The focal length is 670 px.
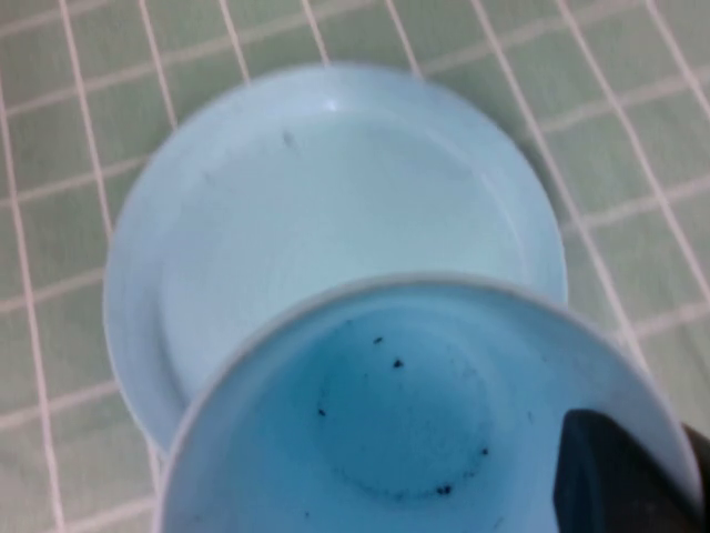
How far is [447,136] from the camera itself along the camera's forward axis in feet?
1.093

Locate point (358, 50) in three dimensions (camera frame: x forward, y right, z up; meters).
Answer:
(0.359, 0.007, 0.120)

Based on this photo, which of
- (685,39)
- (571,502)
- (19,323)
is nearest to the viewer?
(571,502)

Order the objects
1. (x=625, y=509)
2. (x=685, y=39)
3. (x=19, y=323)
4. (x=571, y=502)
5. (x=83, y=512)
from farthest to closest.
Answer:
(x=685, y=39) → (x=19, y=323) → (x=83, y=512) → (x=571, y=502) → (x=625, y=509)

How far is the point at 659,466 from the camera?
0.318 feet

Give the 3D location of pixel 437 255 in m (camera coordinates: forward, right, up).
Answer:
(0.314, 0.043, 0.009)

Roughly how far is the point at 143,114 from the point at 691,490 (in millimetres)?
323

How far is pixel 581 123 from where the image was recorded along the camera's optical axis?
337mm

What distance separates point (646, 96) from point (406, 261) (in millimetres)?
151

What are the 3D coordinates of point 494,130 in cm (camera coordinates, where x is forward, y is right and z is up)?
(32.8, 7.2, 7.1)

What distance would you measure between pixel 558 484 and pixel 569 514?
0.034 feet

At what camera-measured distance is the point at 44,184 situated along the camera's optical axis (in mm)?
341

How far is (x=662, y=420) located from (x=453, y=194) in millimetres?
230

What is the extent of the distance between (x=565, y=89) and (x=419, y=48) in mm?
78

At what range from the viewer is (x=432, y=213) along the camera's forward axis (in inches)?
12.68

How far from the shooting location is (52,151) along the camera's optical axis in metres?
0.348

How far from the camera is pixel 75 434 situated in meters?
0.295

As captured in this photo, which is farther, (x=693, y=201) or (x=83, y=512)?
(x=693, y=201)

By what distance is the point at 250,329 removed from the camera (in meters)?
0.306

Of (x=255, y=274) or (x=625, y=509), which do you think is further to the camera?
(x=255, y=274)

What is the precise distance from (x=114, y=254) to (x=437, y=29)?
0.204 m

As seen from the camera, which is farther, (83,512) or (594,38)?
(594,38)

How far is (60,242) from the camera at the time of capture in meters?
0.328
